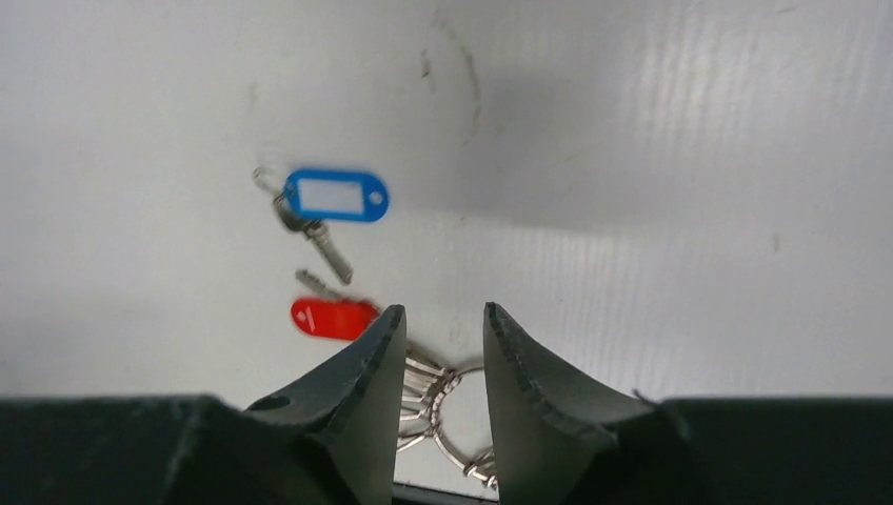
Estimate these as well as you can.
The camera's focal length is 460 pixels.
Input: If a banner gradually covered the image from the bottom up, which of the blue-tagged key at (339, 195) or the red key at (339, 320) would be hidden first?
[A] the red key
[B] the blue-tagged key
Output: A
Input: If detections are sorted by top-left-origin y in ascending order, which comes first, the red key at (339, 320) or the blue-tagged key at (339, 195)?
[A] the red key
[B] the blue-tagged key
Output: B
Input: If the gripper pushed the red key at (339, 320) sideways away from itself, which way would the red key at (339, 320) slide, left or right, from the camera's view?
[A] right
[B] left
Output: B
